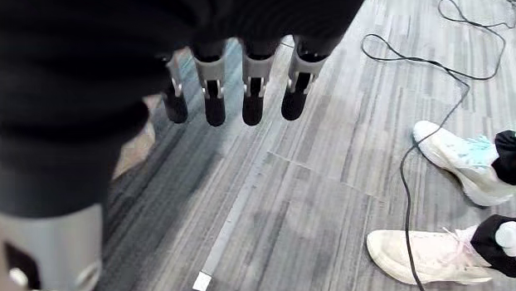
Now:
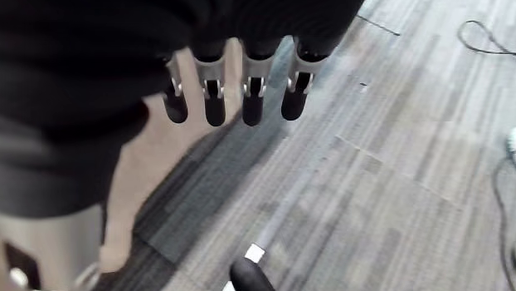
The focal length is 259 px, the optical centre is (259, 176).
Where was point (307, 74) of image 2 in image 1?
on the gripper
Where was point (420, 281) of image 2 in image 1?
on the gripper
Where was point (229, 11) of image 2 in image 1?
on the gripper
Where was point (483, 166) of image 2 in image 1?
on the gripper
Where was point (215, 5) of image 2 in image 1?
on the gripper
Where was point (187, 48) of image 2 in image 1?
on the gripper
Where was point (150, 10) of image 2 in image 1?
on the gripper
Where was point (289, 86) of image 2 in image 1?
on the gripper
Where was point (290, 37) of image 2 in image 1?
on the gripper
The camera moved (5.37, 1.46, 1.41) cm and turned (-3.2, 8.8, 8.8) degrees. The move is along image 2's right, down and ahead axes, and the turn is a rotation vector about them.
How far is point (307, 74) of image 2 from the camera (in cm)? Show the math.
Match in image 1: it moves with the camera, so can't triangulate
Depth ≈ 15.7 cm
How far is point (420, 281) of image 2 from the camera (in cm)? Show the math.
Match in image 1: it moves with the camera, so can't triangulate
Depth ≈ 7.6 cm
